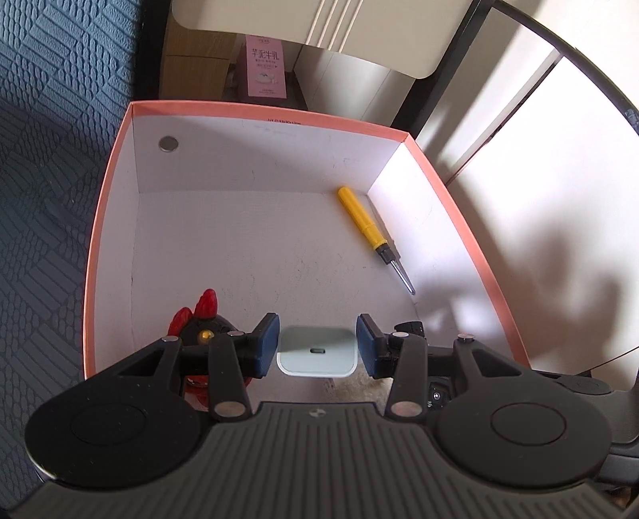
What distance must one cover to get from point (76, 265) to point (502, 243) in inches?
20.97

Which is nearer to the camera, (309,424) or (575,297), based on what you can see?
(309,424)

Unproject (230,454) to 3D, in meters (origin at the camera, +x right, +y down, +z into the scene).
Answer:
(-0.017, 0.038, 0.047)

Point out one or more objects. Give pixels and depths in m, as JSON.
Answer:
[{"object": "white USB charger", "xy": [317, 351], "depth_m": 0.139}, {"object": "pink carton", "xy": [265, 67], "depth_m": 0.996}, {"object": "white chair seat", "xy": [340, 28], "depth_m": 0.235}, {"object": "pink-rimmed white box", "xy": [107, 199], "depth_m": 0.159}, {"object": "yellow screwdriver", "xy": [368, 227], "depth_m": 0.365}, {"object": "toy", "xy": [199, 319], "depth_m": 0.172}]

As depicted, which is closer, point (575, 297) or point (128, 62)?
point (128, 62)

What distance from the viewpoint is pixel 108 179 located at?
6.38 inches

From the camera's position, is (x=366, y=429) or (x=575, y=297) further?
(x=575, y=297)

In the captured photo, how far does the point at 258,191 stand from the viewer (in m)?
0.35

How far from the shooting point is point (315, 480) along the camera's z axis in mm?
42

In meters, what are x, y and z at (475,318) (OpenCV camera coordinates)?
(0.150, 0.063, 0.261)

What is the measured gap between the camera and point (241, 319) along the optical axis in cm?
26.6

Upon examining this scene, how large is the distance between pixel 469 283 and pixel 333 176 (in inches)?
8.09

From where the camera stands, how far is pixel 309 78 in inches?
42.29

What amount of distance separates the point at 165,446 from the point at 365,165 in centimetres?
36.4

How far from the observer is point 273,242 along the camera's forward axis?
32.2cm

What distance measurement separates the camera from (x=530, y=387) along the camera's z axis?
0.06 m

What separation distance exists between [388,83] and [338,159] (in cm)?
46.0

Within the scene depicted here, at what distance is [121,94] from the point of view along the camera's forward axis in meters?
0.21
